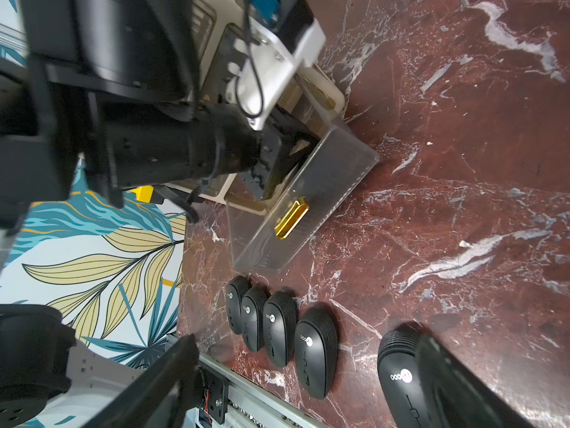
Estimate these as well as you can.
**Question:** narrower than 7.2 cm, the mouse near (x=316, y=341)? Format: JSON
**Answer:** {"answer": true}

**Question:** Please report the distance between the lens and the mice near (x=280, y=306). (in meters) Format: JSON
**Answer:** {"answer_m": 0.350}

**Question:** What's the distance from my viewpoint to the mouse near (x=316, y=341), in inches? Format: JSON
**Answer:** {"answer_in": 11.5}

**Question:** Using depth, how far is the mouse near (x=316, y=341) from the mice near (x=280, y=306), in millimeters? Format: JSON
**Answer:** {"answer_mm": 78}

